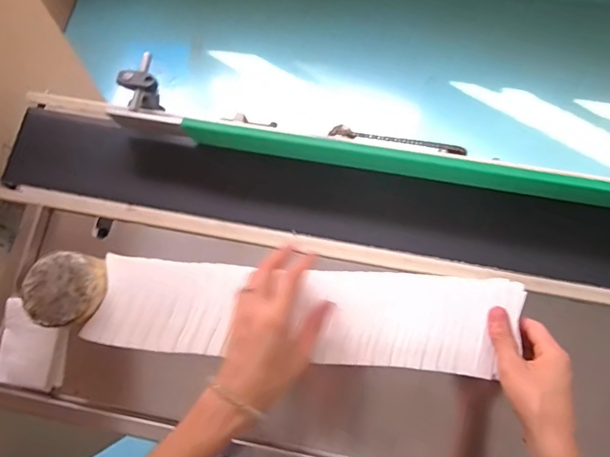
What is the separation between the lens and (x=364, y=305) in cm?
46.5

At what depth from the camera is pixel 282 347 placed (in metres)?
0.377

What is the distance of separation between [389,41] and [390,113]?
0.301m

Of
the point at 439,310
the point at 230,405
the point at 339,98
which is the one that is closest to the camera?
the point at 230,405

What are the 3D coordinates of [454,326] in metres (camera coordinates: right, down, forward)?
(0.158, 0.104, 0.449)

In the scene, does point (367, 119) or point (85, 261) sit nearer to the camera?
point (85, 261)

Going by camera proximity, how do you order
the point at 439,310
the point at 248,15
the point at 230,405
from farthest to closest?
the point at 248,15 → the point at 439,310 → the point at 230,405

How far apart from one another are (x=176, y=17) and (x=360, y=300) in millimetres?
1637

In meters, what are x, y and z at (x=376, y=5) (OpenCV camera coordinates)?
(0.294, -0.910, 1.720)

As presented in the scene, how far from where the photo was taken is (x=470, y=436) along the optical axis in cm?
60.3

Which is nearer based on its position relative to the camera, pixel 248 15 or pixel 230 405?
pixel 230 405

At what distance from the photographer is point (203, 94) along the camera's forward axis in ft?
5.823

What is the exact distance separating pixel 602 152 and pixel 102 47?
1.891 m

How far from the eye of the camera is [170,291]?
0.485 metres

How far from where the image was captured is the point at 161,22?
1.700m

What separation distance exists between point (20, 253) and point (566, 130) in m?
1.689

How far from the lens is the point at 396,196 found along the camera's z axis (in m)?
0.580

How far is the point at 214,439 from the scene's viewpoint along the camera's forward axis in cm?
35.9

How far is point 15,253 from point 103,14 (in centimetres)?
144.4

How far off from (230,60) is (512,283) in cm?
154.1

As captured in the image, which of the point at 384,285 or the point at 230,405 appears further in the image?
the point at 384,285

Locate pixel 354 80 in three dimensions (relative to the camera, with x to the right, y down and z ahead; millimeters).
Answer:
(220, -660, 1889)

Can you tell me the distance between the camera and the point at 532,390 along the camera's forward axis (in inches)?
15.09
